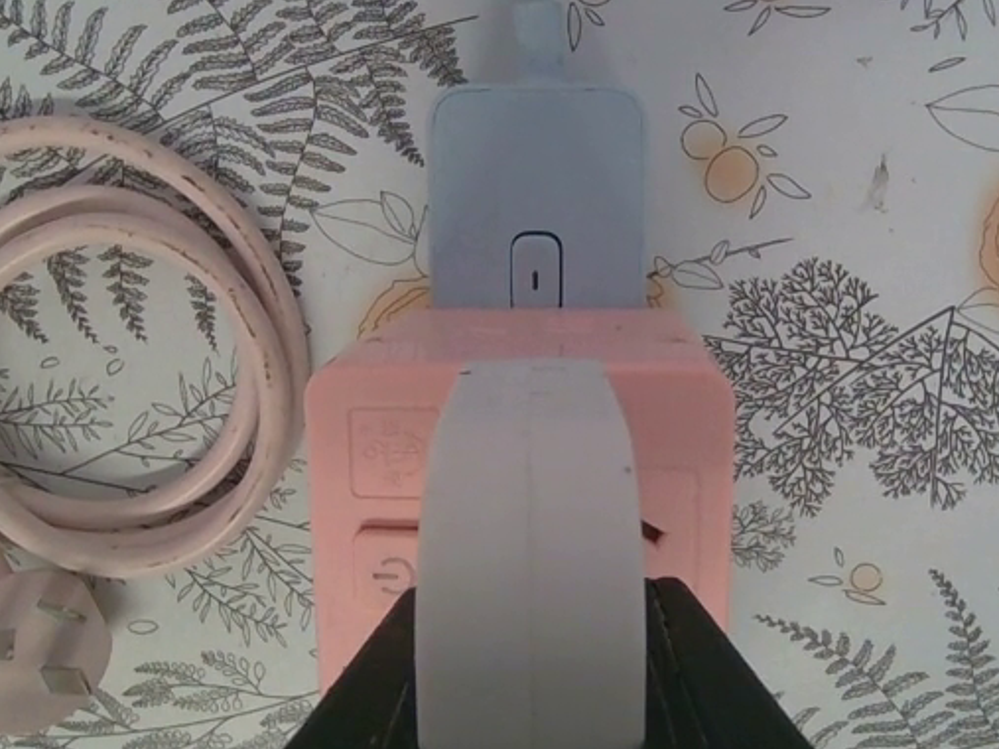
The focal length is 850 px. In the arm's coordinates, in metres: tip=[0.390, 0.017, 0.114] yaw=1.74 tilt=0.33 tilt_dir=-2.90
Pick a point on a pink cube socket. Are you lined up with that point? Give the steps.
Pink cube socket: at (379, 391)
Where the gripper would land: (548, 631)
Error right in the image ≈ -0.023 m
Error up in the image ≈ 0.024 m
Image right, in the arm's axes = (cos(yaw), sin(yaw)) = (cos(1.74), sin(1.74)) = (-0.168, 0.986)
Image up, in the arm's axes = (-sin(yaw), cos(yaw)) = (-0.986, -0.168)
Move = error right × image right + error up × image up = -0.023 × (-0.168, 0.986) + 0.024 × (-0.986, -0.168) = (-0.020, -0.027) m
New position = tip + move = (0.390, 0.017) + (-0.020, -0.027) = (0.370, -0.010) m
Distance to move = √((-0.020)² + (-0.027)²) = 0.034 m
Lined up (within 0.02 m)? 0.034 ≥ 0.02, so no
